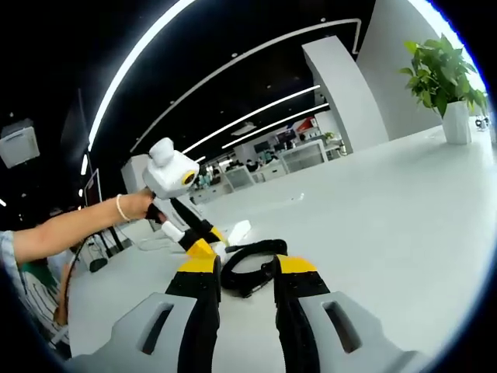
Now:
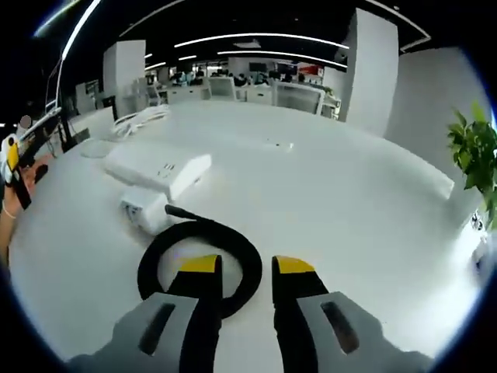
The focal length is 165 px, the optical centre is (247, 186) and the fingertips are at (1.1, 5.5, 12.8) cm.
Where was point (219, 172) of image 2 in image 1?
[258, 229]
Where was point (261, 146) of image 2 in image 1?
[281, 205]
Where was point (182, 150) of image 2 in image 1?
[226, 224]
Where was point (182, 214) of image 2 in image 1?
[236, 249]
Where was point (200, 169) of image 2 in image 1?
[244, 229]
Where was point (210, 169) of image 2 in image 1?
[251, 229]
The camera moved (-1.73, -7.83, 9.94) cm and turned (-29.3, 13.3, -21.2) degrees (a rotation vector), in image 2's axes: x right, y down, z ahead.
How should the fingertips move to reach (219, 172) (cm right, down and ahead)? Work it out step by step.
Same point in image 1: (258, 229)
Lens distortion: small
With the camera's turn undone = (258, 229) rotated by (29.3, -13.3, 21.2) degrees = (219, 138)
Shift in y = 138 - 172 = -34 px
Pixels from centre = 138 - 186 = -48 px
Depth = (focal length · move down - pixels from centre · move ahead) / shift = (165 · (-7.83) - (-48) · 9.94) / (-34) = (-1291.95 - (-477.12)) / (-34) = -814.83 / (-34) = 24.0 cm
Right of the camera = (x - centre x) · depth / focal length = (219 - 247) · 24.0 / 165 = -4.1 cm
Down from the camera = (y - centre y) · depth / focal length = (172 - 186) · 24.0 / 165 = -2.0 cm
From the fingertips = (right, down, depth) - fingertips = (-4.1, -2.0, 24.0) - (1.1, 5.5, 12.8) = (-5.2, -7.5, 11.2) cm
Between the fingers? no
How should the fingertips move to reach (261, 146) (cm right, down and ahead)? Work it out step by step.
Same point in image 1: (281, 205)
Lens distortion: too large to triangulate
Depth ≈ 32.8 cm
Right of the camera = (x - centre x) · depth / focal length = (261 - 247) · 32.8 / 165 = 2.8 cm
Down from the camera = (y - centre y) · depth / focal length = (146 - 186) · 32.8 / 165 = -8.0 cm
From the fingertips = (right, down, depth) - fingertips = (2.8, -8.0, 32.8) - (1.1, 5.5, 12.8) = (1.7, -13.5, 20.0) cm
Between the fingers? no
